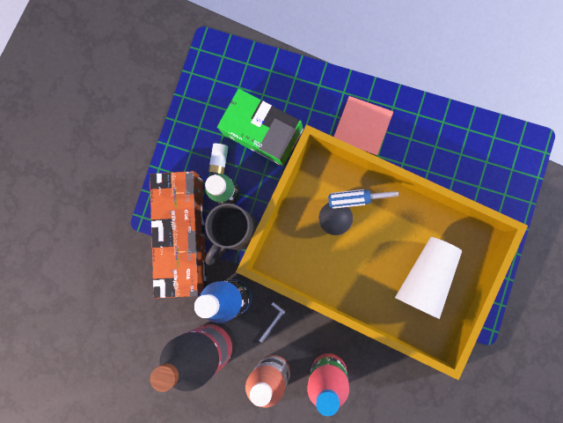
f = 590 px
Prompt: How far away from the viewer does the battery near (218, 159) sit? A rough figure will do.
Response: Approximately 996 mm

Prompt: How far into the scene is the bottle near (223, 189), counting from the camera? A rough figure will do.
Response: Approximately 905 mm

Prompt: How far does the camera sit from the spot at (406, 183)? A rough figure will do.
Response: Approximately 957 mm

Prompt: What's the camera's distance to the spot at (337, 260)? A rough figure will do.
Response: Approximately 985 mm

Prompt: What's the as-the-crow-flies distance from the bottle near (223, 189) to the battery near (218, 159)? A rough figure will do.
Response: Approximately 108 mm

Prompt: Determine whether the tile near (363, 125) is positioned at a distance of less than 690 mm from the camera.
Response: No

